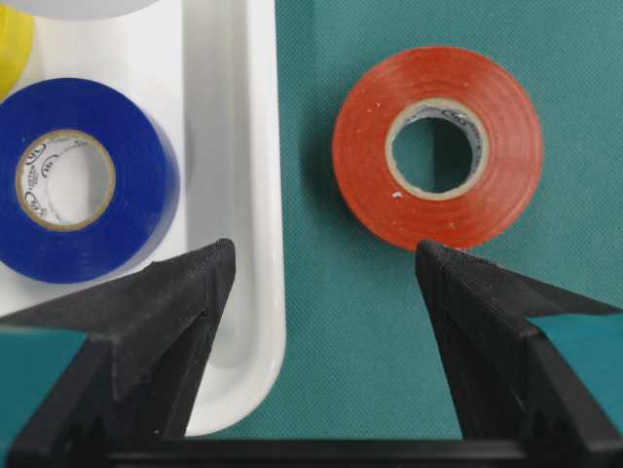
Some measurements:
The Euclidean distance from the surface at (215, 256) to the surface at (98, 249) measures 90 millimetres.
Measured point to point, the surface at (198, 374) and the surface at (304, 187) are 114 millimetres apart.
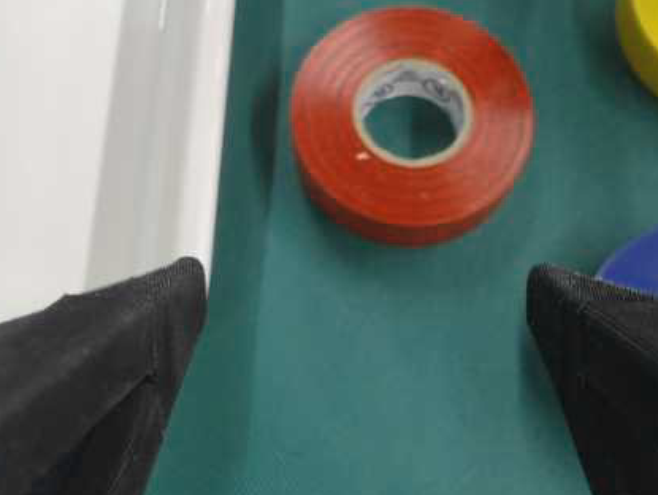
The Euclidean distance from the surface at (459, 72) to the surface at (240, 262) measures 90 millimetres.
Measured point to point, the surface at (130, 299) and the surface at (151, 194) are 181 millimetres apart.
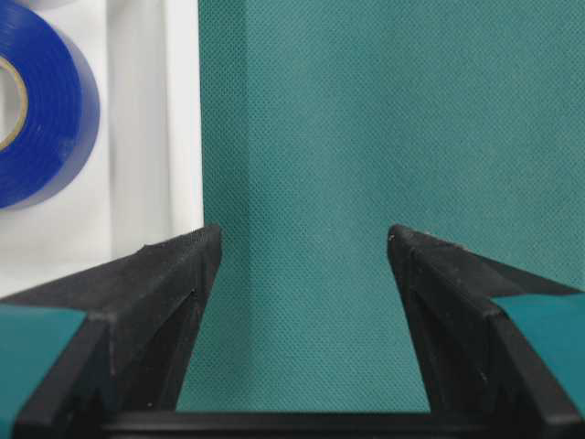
The Euclidean distance from the surface at (530, 321) to the surface at (132, 13) measures 188 millimetres.
Measured point to point, the surface at (226, 100) and the surface at (363, 159) are 57 millimetres apart.
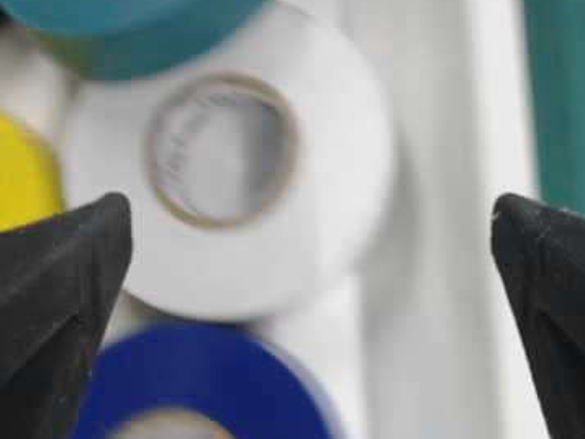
The Euclidean distance from the surface at (277, 402) to the surface at (551, 195) measures 79 millimetres.
Measured point to point, the surface at (535, 143) and the surface at (466, 318) are 49 millimetres apart.
